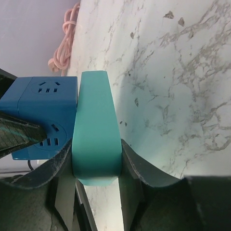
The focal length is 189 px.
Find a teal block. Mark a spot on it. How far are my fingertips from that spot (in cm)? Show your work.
Where the fingertips would meet: at (97, 142), depth ≈ 14.9 cm
Teal block: at (94, 125), depth ≈ 12.8 cm
Forward = object depth - fingertip depth = 12.8 - 14.9 = -2.1 cm
Right of the fingertips ≈ -0.2 cm
Down from the fingertips ≈ -1.4 cm
Total distance = √(forward² + right² + down²) = √((-2.1)² + (-0.2)² + (-1.4)²) = 2.5 cm
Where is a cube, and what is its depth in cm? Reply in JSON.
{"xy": [45, 111], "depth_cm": 14.2}
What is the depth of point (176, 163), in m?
0.158
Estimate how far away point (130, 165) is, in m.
0.091
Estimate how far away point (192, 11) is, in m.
0.151
